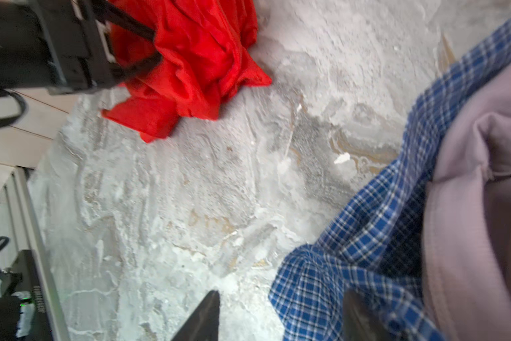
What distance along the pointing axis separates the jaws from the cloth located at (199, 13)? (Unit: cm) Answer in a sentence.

The forward distance from the fingertips along the tool axis to the cloth located at (199, 13) is 17.5 cm.

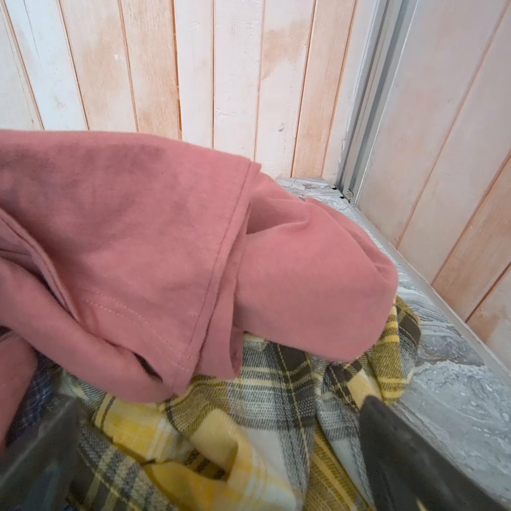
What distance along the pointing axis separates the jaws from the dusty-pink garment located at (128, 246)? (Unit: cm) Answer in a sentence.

The forward distance from the fingertips along the tool axis to the dusty-pink garment located at (128, 246) is 5.4 cm.

